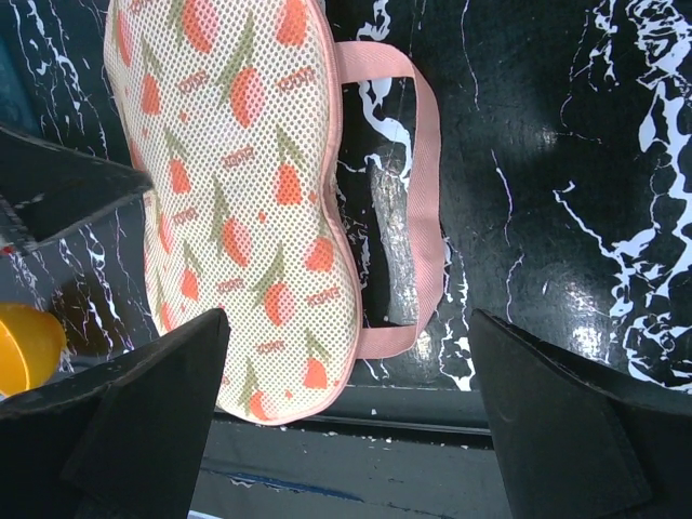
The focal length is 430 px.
Q1. which is nearer, point x=265, y=428 or point x=500, y=433
A1. point x=500, y=433

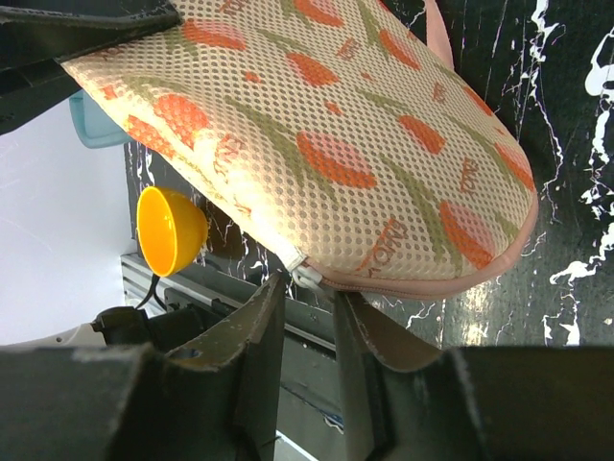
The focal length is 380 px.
Q2. which is nearer, point x=303, y=181 or point x=513, y=74
A2. point x=303, y=181

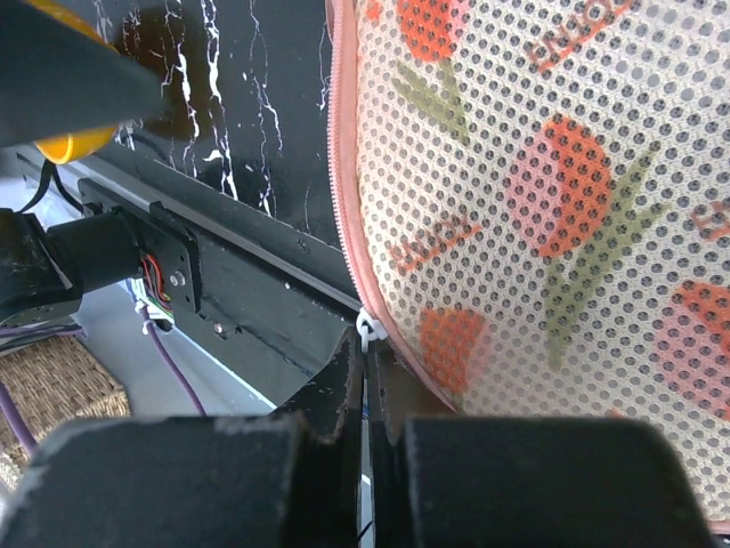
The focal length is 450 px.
Q3. which is nearer, point x=210, y=260 or point x=124, y=325
A3. point x=210, y=260

